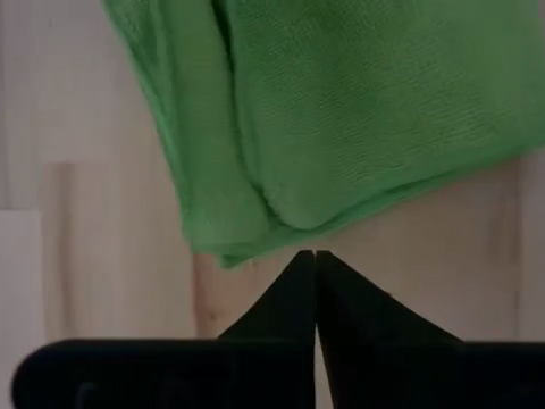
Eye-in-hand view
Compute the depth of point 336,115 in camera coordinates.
approximately 14.1 cm
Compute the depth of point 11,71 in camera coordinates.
approximately 20.6 cm
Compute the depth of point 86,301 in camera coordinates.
approximately 19.9 cm
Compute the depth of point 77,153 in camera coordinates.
approximately 19.6 cm
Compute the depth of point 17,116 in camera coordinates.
approximately 20.6 cm
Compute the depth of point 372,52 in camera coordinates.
approximately 13.6 cm
